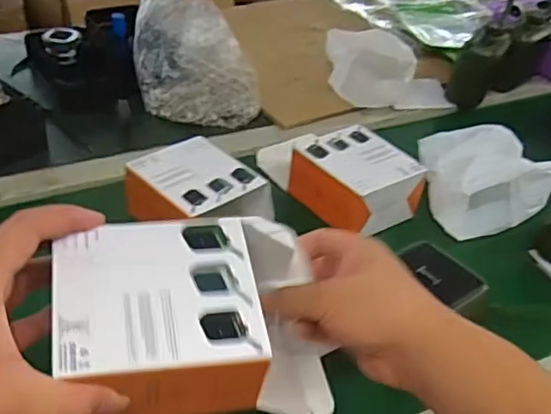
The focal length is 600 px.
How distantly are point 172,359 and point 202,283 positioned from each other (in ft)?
0.168

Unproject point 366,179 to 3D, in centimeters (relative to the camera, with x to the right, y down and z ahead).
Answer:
(9.3, -2.6, 63.1)

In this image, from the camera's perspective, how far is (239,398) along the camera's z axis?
13.07 inches

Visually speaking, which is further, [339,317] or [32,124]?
[32,124]

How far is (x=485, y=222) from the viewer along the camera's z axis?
2.233 ft

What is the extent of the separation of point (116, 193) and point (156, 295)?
1.251 feet

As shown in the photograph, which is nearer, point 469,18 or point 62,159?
point 62,159

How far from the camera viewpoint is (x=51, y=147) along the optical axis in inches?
29.29

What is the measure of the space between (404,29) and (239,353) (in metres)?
0.872

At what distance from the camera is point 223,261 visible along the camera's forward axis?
343 millimetres

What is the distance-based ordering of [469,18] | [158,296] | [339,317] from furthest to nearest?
[469,18]
[339,317]
[158,296]

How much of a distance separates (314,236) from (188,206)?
0.171 meters

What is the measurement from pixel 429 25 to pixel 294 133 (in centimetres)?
41.4

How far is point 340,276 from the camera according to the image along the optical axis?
38.2cm

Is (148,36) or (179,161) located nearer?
(179,161)

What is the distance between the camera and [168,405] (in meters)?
0.312

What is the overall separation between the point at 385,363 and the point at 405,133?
69.8cm

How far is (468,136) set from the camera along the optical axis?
77.0 centimetres

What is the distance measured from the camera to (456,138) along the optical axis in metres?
0.774

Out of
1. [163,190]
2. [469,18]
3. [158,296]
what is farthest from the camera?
[469,18]

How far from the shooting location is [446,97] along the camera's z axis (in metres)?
0.922

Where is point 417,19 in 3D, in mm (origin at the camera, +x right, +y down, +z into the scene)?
(244, -320, 1092)

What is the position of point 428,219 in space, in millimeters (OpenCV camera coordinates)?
(173, 16, 689)
